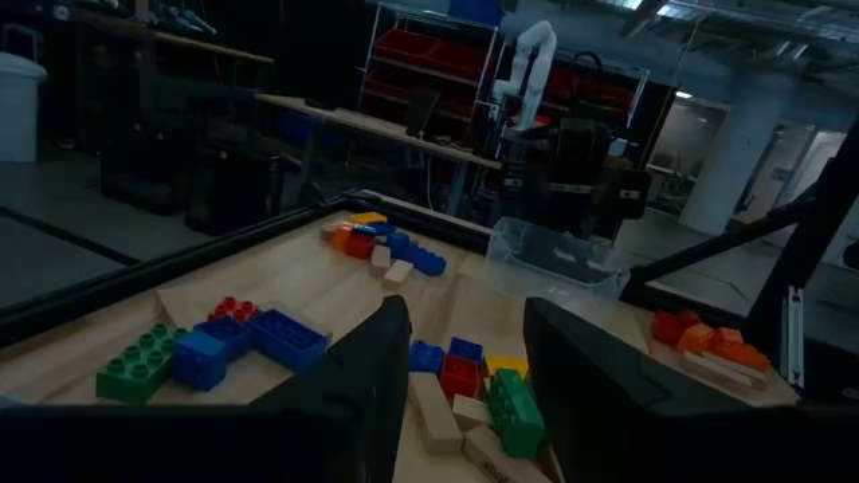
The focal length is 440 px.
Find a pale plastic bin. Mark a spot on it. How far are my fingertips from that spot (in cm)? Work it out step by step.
Where the fingertips would meet: pixel (472, 321), depth ≈ 11.0 cm
Pale plastic bin: pixel (22, 105), depth ≈ 272.0 cm
Forward = object depth - fingertip depth = 272.0 - 11.0 = 261.0 cm
Right of the fingertips ≈ -260.1 cm
Down from the fingertips ≈ -90.6 cm
Total distance = √(forward² + right² + down²) = √(261.0² + (-260.1)² + (-90.6)²) = 379.4 cm
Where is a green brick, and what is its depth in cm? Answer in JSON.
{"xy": [132, 376], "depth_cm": 28.6}
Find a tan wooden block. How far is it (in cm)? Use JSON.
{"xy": [439, 430], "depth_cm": 32.0}
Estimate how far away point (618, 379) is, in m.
0.07
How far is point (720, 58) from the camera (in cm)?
358.1
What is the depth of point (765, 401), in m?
0.52
